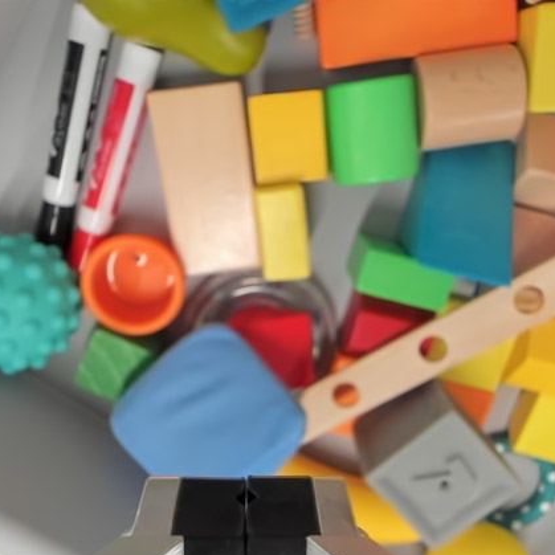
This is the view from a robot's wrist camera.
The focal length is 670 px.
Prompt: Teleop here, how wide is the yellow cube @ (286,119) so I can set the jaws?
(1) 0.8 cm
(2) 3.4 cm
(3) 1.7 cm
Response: (2)

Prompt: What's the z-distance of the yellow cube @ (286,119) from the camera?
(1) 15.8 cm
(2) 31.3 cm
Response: (2)

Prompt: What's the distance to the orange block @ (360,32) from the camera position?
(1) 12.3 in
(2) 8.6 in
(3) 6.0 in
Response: (1)

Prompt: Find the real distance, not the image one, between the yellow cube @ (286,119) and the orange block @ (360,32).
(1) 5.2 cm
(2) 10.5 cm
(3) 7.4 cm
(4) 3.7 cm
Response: (1)

